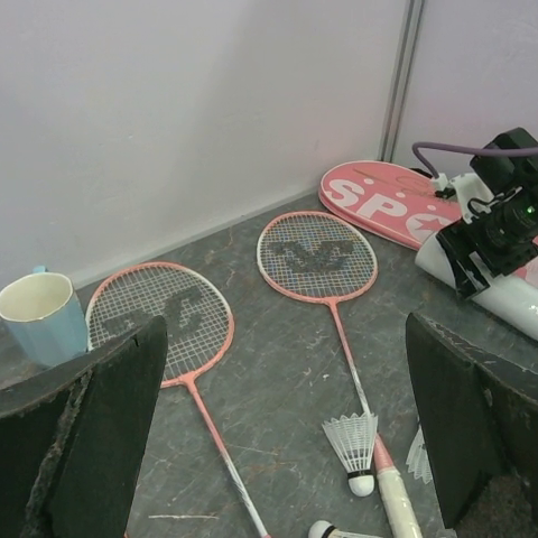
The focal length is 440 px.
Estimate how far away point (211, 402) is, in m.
0.536
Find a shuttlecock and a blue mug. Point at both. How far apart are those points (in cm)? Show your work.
Shuttlecock: pixel (350, 434), depth ≈ 49.7 cm
Blue mug: pixel (49, 297), depth ≈ 53.7 cm
Difference in the image plane ≈ 39.5 cm
Depth difference = 53.7 - 49.7 = 4.0 cm
Distance = √(difference in the image plane² + depth difference²) = √(39.5² + 4.0²) = 39.7 cm
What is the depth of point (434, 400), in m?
0.120
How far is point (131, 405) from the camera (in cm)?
11.7
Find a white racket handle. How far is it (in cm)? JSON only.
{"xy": [400, 515], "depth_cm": 42.9}
